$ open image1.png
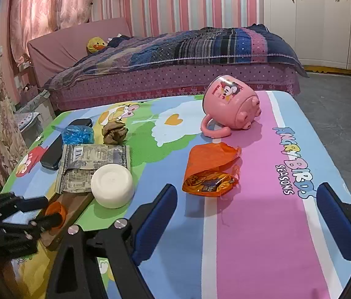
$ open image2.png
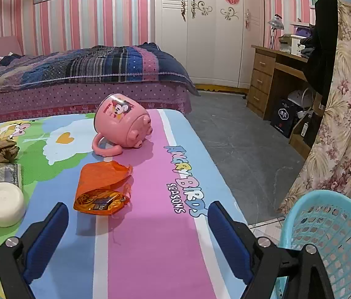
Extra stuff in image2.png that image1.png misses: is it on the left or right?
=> Right
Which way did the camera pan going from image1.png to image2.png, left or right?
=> Right
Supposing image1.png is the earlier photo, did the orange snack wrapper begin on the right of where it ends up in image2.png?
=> Yes
